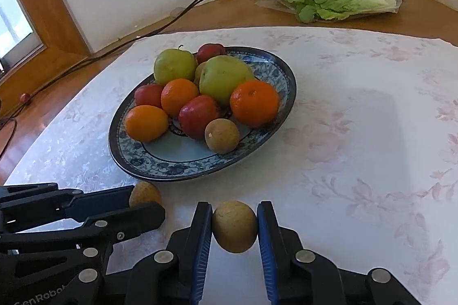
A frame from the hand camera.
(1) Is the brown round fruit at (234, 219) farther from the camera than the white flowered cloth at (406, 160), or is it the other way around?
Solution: the white flowered cloth
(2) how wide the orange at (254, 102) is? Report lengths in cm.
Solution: ~3.5 cm
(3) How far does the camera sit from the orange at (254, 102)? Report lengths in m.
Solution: ~0.172 m
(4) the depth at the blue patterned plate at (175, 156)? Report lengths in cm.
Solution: ~19.5 cm
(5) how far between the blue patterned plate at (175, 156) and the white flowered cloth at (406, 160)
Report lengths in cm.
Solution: ~17.4 cm
